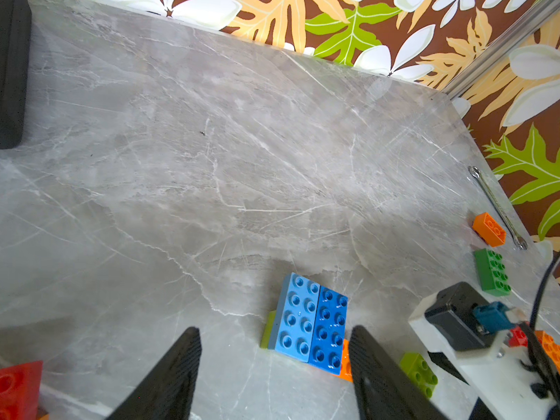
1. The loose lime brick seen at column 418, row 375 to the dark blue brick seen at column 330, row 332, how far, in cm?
~12.5 cm
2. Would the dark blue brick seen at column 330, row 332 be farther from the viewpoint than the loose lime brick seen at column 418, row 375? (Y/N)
N.
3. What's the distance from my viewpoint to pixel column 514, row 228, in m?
It's 0.494 m away.
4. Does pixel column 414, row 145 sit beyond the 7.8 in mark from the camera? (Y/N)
Y.
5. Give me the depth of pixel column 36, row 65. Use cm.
It's roughly 24.6 cm from the lens.
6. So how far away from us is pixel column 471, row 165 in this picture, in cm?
Approximately 53.4 cm.
